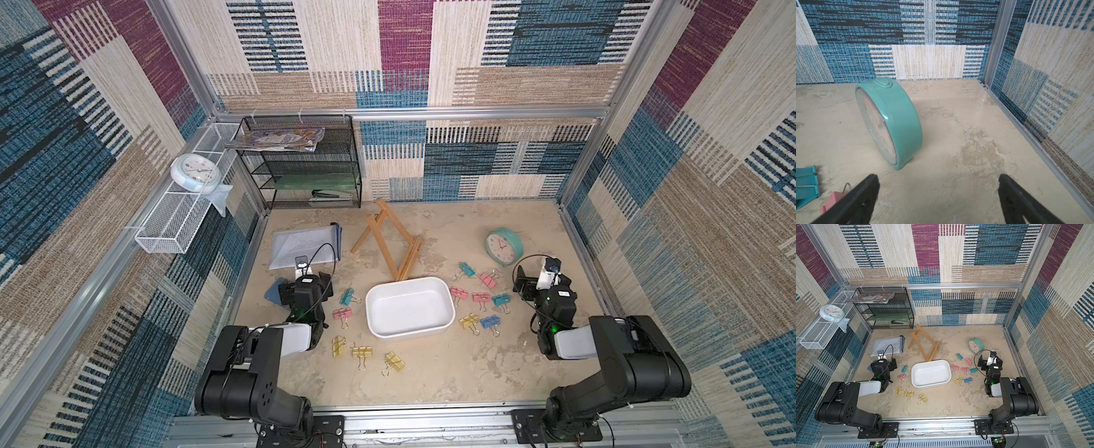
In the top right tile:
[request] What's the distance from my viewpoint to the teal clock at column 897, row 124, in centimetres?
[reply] About 14.4 cm.
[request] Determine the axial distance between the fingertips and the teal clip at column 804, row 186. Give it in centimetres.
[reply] About 4.9 cm.
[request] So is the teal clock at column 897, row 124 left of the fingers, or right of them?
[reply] Left.
